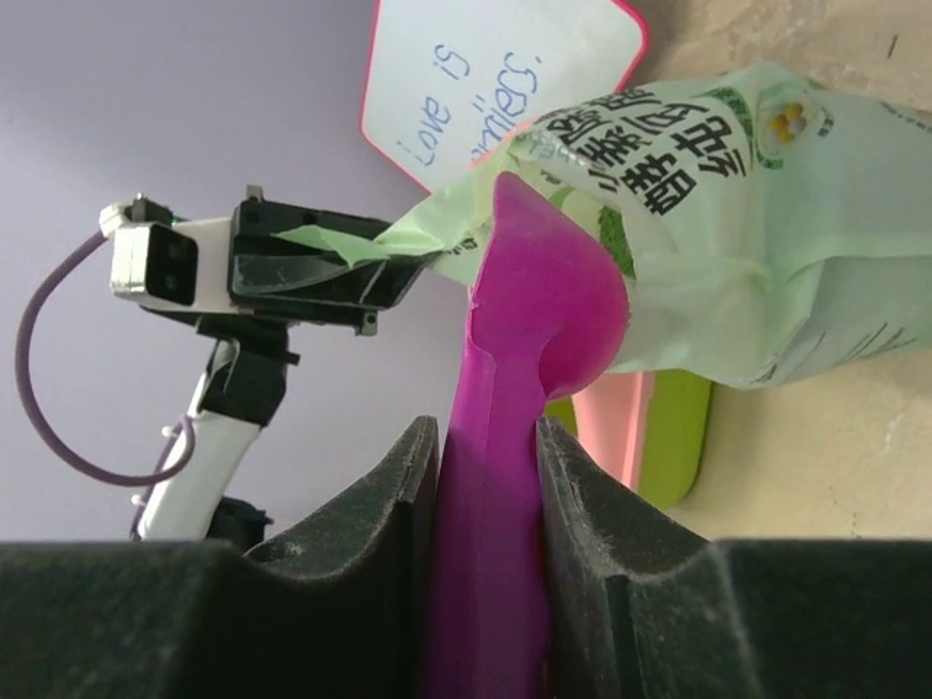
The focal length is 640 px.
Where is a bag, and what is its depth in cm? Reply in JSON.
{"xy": [832, 226], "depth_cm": 23.5}
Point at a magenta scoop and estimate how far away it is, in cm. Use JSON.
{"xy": [549, 305], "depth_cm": 17.7}
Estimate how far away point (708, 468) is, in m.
0.505
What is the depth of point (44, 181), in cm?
83.1
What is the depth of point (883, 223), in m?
0.238
